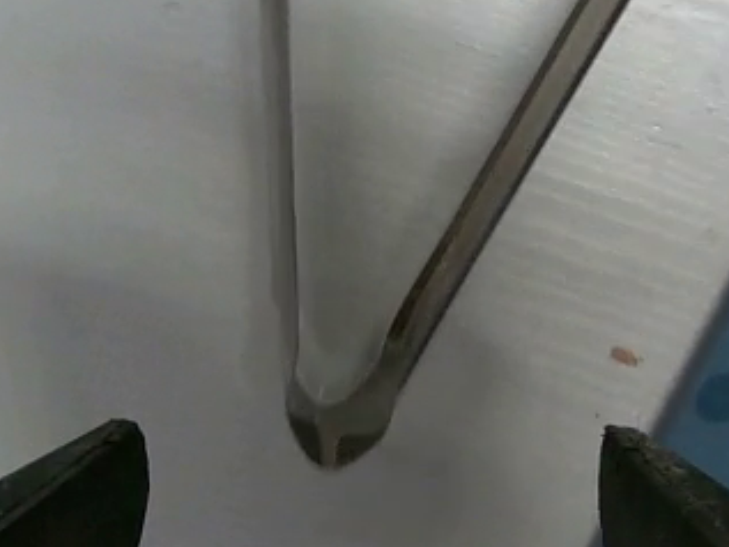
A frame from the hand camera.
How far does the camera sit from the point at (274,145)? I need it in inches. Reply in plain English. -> From the lens, the point at (274,145) is about 6.8in away.
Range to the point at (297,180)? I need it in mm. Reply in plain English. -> The point at (297,180) sits 175mm from the camera.
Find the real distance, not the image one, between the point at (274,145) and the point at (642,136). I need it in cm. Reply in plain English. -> Taking depth into account, the point at (274,145) and the point at (642,136) are 6.9cm apart.
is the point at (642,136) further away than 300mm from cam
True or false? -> False.
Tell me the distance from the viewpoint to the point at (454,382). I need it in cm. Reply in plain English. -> In camera coordinates, the point at (454,382) has a depth of 18.7cm.
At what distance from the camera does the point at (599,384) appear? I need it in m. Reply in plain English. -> The camera is separated from the point at (599,384) by 0.185m.
